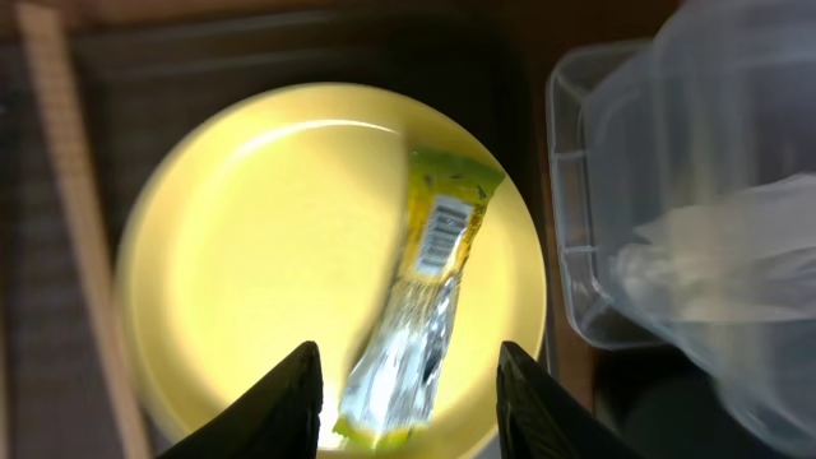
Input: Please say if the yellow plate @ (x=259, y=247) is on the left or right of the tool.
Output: left
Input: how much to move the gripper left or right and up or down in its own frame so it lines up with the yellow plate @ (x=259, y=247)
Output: left: 7.0 centimetres, down: 2.0 centimetres
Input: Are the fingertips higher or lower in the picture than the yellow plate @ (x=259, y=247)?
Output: lower
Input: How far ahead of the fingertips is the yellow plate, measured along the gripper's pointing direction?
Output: 10.4 centimetres
